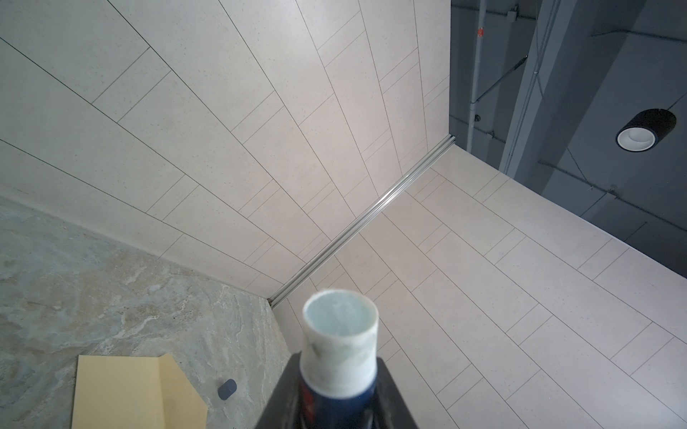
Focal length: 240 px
| pixel (327, 132) camera distance | 0.666 metres |
| depth of pixel (286, 375) | 0.081 metres |
| greater camera distance (pixel (542, 248), pixel (107, 214)) | Pixel (542, 248) |
| camera range to pixel (139, 112) | 0.436 metres |
| depth of pixel (304, 378) | 0.073 metres |
| pixel (474, 220) depth (from camera) | 0.818 metres |
| line length pixel (139, 112) to pixel (542, 248) | 1.046 metres |
| 3D distance between pixel (304, 378) and pixel (107, 214) | 0.628 metres |
